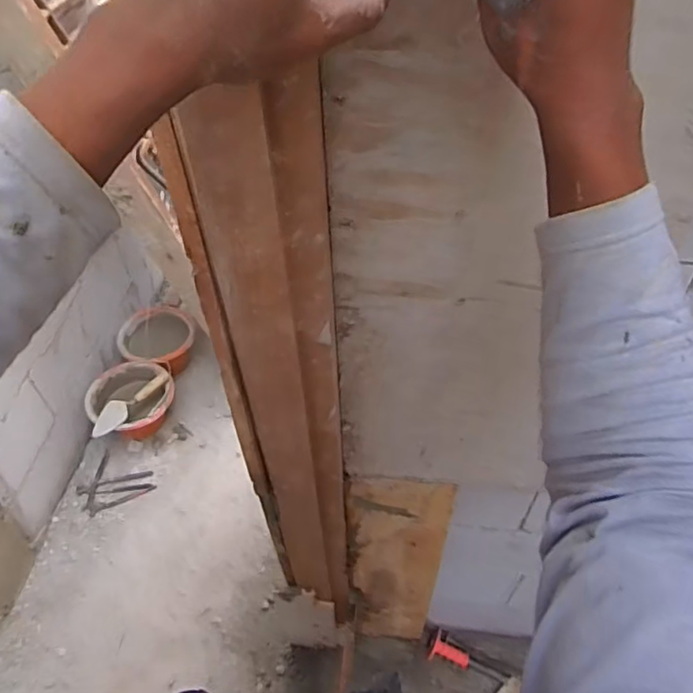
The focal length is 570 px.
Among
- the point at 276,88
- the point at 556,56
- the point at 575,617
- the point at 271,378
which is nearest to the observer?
the point at 556,56

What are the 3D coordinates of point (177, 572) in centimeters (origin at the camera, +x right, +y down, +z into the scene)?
(-46.2, 62.0, 155.0)

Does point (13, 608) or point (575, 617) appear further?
point (13, 608)

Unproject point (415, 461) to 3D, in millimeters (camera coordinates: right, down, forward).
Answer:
(100, 166, 817)

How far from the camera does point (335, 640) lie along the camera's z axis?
1.30 meters

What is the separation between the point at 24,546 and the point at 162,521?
0.35 metres

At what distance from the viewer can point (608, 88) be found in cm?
26.9

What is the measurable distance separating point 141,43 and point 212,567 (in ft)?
4.99

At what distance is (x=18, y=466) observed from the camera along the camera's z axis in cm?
146.5

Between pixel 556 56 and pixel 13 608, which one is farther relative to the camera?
pixel 13 608

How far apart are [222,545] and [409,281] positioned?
125.5 cm

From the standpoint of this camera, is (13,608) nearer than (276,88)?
No

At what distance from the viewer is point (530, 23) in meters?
0.26

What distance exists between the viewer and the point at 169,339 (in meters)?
1.89

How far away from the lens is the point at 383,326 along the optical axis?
0.63 meters

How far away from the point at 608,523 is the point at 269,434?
1.622 feet

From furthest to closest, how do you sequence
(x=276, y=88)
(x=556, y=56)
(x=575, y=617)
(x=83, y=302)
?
(x=83, y=302), (x=276, y=88), (x=575, y=617), (x=556, y=56)

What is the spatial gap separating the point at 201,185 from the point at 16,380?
1.19m

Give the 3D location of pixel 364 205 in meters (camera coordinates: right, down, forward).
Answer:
(0.016, -0.128, 0.513)

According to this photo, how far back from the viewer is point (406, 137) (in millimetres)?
459

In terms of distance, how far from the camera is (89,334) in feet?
5.74

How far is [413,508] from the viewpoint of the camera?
900 millimetres

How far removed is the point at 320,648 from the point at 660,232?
4.585ft
